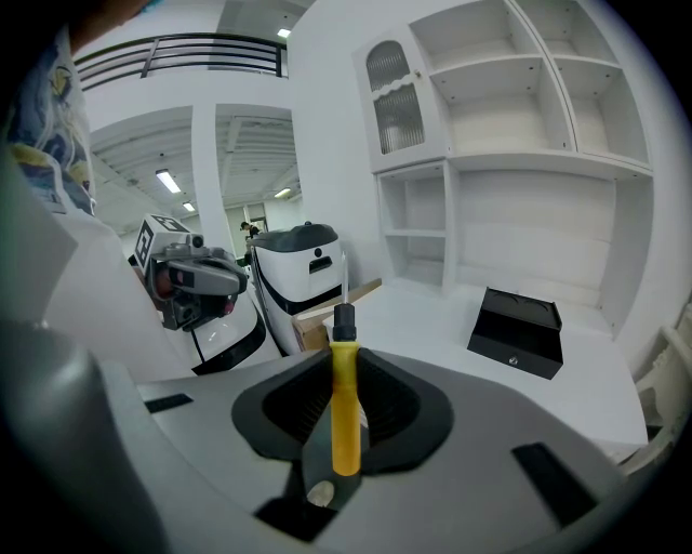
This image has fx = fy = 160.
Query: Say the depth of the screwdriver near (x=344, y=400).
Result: The depth is 0.103 m.
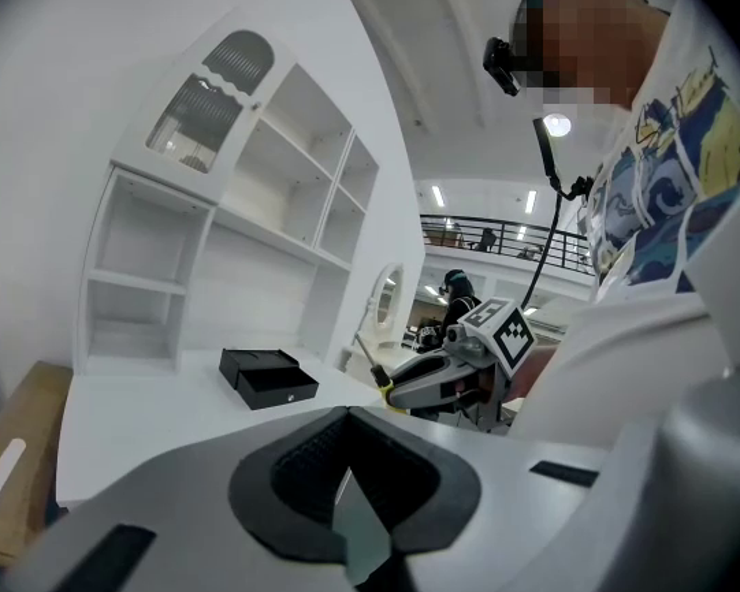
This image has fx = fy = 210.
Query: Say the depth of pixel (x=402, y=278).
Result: The depth is 2.117 m.
